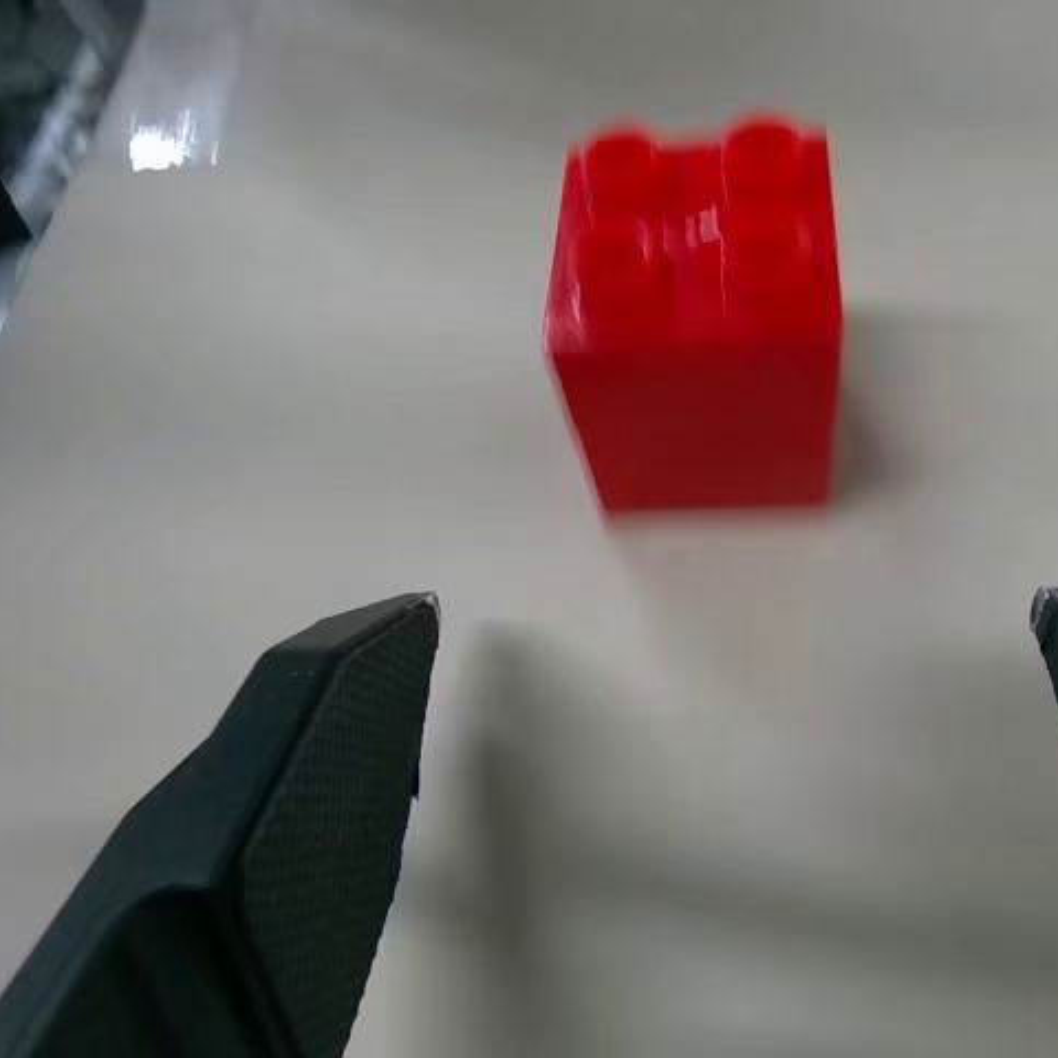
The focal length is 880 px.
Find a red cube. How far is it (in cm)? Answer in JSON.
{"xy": [695, 314], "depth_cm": 8.8}
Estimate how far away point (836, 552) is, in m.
0.11
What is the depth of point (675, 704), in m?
0.10
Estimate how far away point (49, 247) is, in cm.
15.7
